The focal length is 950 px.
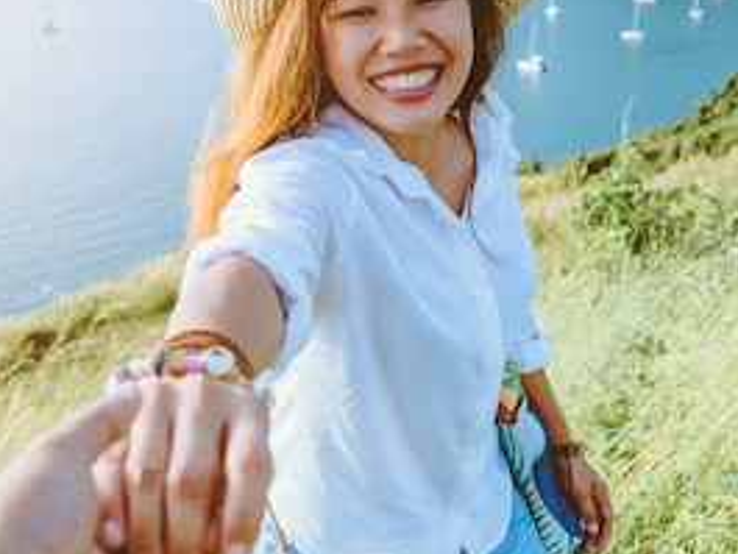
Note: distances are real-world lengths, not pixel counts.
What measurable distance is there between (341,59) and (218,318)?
2.33 feet

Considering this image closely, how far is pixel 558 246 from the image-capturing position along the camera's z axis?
780cm

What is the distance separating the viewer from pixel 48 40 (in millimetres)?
69140

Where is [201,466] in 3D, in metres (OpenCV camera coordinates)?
(-0.13, 0.15, 0.75)

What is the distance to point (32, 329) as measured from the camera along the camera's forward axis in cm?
1405

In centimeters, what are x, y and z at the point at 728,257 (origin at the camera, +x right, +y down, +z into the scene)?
(164, -9, 420)

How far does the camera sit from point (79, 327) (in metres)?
14.8

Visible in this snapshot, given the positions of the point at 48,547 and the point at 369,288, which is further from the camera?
the point at 369,288

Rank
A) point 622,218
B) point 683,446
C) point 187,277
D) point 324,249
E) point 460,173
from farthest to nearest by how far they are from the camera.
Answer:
point 622,218 → point 683,446 → point 460,173 → point 324,249 → point 187,277

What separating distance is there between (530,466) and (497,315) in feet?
1.77

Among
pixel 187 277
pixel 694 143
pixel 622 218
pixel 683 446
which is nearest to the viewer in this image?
pixel 187 277

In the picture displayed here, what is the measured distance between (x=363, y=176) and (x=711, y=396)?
1.76m

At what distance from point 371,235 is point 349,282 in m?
0.08

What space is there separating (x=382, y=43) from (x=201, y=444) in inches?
37.9

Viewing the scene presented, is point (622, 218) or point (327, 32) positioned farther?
point (622, 218)

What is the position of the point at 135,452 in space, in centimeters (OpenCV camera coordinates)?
(-18, 13, 75)

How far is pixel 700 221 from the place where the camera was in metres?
5.51

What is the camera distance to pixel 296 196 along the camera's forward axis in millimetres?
1360

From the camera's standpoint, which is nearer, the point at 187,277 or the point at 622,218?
the point at 187,277

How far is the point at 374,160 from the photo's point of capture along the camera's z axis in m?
1.50

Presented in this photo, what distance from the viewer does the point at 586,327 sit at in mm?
3981

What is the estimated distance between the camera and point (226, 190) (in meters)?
1.60

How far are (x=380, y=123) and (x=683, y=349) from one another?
212 cm
